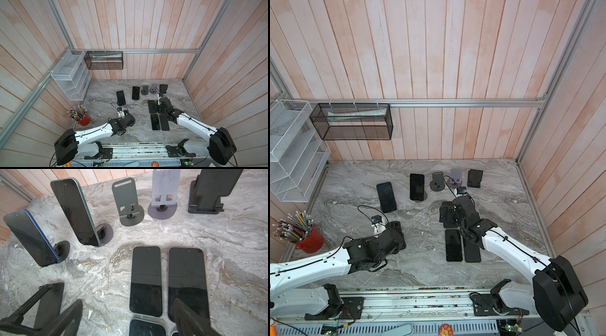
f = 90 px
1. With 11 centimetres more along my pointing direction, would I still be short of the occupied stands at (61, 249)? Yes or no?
yes
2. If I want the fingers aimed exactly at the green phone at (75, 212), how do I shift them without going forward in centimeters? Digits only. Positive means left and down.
12.6, -6.6
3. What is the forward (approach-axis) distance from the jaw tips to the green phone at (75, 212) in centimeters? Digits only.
16.9
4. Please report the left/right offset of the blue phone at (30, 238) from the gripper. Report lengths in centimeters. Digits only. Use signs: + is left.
27.0
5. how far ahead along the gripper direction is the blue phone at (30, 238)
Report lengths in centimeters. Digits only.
17.8
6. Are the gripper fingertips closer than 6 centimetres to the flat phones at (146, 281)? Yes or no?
no
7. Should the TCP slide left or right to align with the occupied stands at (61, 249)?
left
